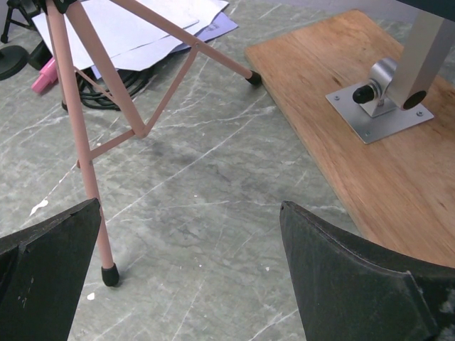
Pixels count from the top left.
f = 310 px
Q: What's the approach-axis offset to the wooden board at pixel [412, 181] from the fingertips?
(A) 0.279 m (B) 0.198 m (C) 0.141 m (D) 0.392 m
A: (C) 0.141 m
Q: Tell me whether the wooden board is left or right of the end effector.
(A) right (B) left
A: (A) right
